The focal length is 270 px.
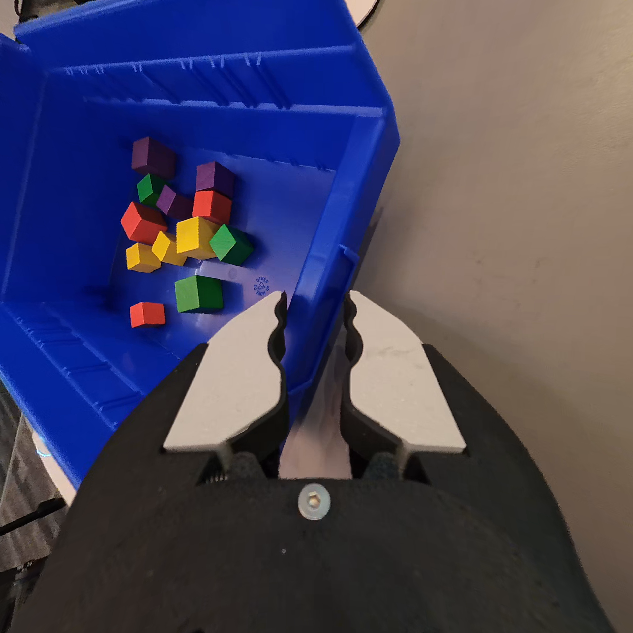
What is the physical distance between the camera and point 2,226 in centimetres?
22.5

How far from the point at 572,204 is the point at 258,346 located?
15.7 centimetres

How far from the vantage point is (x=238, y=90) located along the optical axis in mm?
139

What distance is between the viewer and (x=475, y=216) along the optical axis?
14.3cm

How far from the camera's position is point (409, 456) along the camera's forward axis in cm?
6.1

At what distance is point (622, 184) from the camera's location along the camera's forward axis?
11.7cm

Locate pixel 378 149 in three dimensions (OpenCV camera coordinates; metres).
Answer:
(0.028, -0.075, 0.119)

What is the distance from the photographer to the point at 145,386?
0.633 ft

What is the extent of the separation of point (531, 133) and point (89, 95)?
12.72 inches

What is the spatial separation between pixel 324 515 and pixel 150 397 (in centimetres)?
5.5

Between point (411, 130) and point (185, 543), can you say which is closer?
point (185, 543)

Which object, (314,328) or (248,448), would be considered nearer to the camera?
(248,448)

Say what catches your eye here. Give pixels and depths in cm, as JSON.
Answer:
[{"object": "small red cube", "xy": [146, 314], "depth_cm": 23.7}, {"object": "blue box", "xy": [363, 192], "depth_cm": 12.2}]

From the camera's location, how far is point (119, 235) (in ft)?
0.956

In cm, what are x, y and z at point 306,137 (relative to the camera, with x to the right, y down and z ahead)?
(-0.6, -10.3, 15.4)

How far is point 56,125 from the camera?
22.6 centimetres

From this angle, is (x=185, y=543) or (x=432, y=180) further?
(x=432, y=180)

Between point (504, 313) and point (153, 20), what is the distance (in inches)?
8.43
